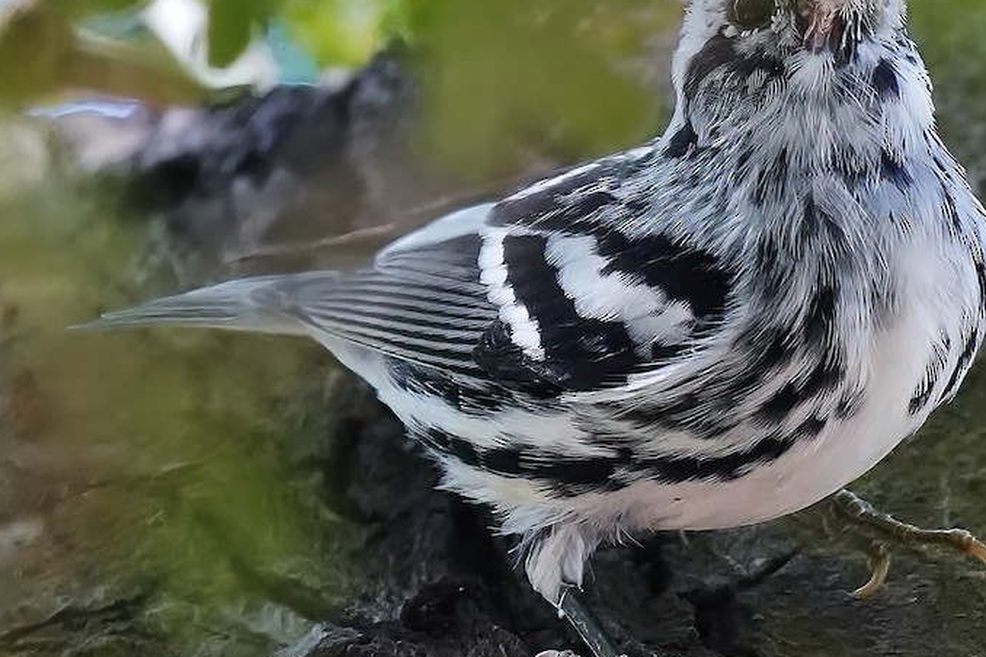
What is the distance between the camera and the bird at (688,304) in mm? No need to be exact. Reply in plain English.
Looks like 153 millimetres.
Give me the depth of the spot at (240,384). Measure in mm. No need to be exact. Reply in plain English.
Estimated at 196 millimetres.
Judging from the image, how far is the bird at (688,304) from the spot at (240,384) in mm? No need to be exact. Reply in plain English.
Best guess: 66 millimetres.
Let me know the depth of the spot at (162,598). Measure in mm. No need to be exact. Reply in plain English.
Maybe 163 millimetres.
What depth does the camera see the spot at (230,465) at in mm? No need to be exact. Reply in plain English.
Roughly 180 millimetres.
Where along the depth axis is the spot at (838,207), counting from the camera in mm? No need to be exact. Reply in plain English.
Somewhere near 155 millimetres.
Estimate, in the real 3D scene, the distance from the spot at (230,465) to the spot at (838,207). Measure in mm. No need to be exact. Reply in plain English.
It comes to 69 millimetres.
